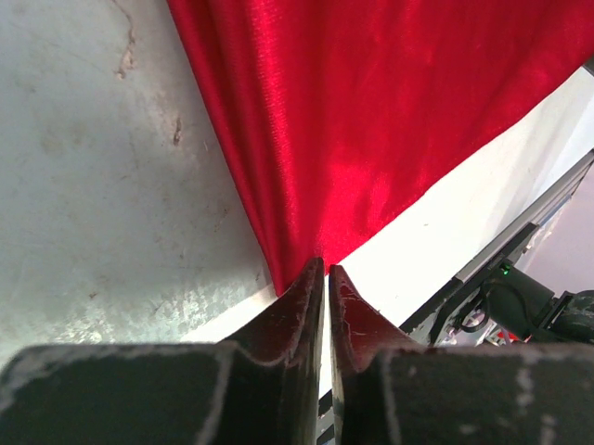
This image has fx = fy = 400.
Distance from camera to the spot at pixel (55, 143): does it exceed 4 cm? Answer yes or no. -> Yes
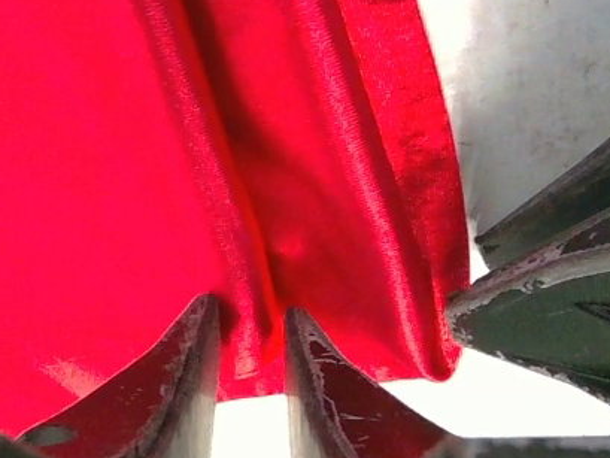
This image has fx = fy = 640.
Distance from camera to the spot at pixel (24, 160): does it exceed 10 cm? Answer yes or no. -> Yes
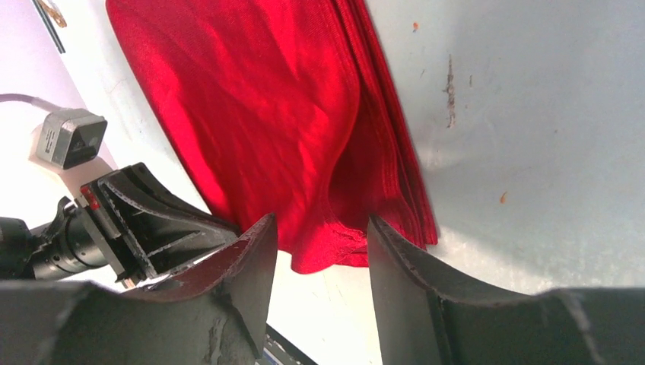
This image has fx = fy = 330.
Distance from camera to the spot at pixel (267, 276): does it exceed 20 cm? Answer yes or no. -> No
